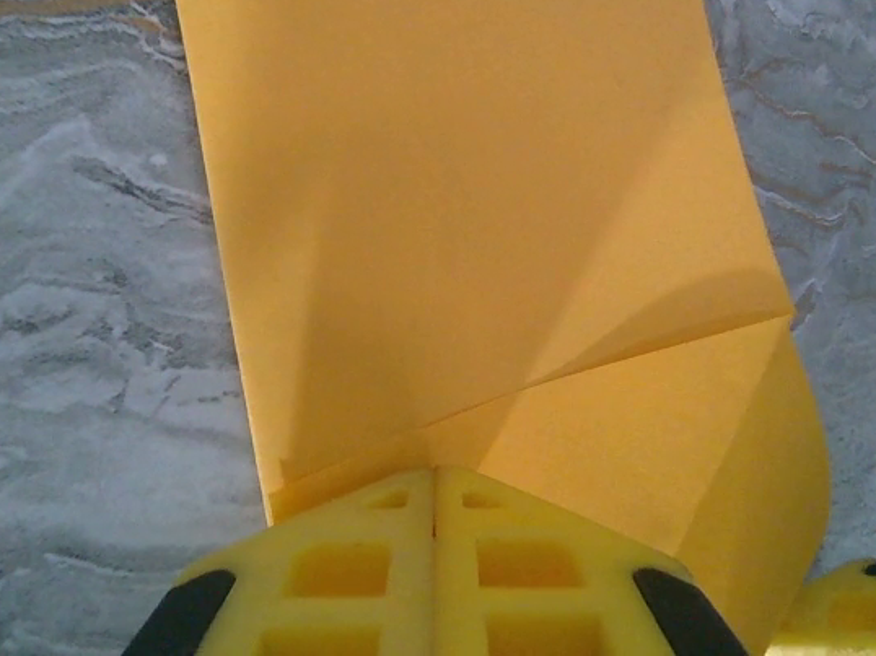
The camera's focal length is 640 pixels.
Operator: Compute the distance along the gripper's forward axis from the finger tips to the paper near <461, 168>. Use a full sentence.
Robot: The axial distance from the jaws to the paper near <461, 168> is 0.024 m.
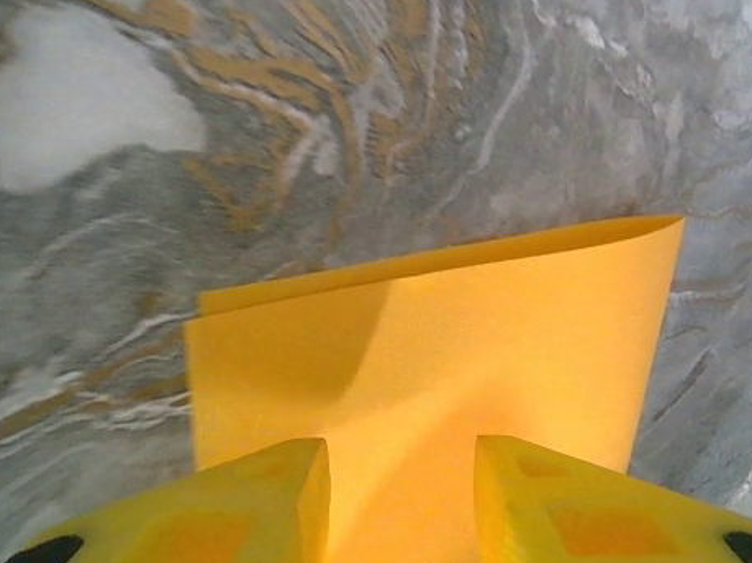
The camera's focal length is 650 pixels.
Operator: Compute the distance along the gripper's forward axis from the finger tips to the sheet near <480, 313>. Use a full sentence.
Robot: The axial distance from the jaws to the sheet near <480, 313> is 0.021 m.
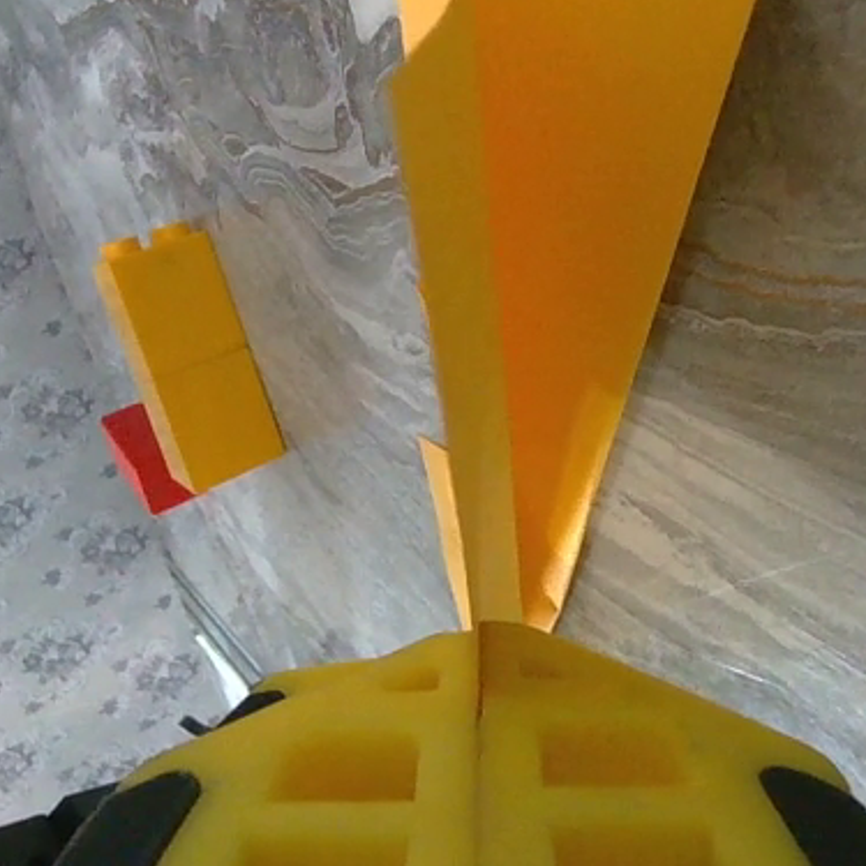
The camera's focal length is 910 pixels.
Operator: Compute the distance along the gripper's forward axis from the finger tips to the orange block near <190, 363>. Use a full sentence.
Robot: The axial distance from the jaws to the orange block near <190, 363> is 0.179 m.
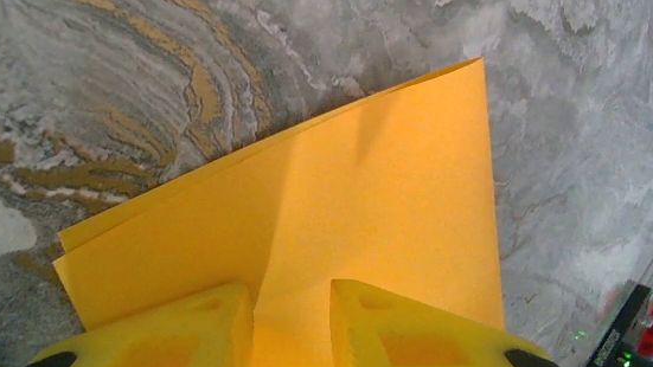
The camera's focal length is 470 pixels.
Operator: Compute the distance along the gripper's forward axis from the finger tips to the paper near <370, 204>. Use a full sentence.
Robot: The axial distance from the jaws to the paper near <370, 204> is 0.022 m.
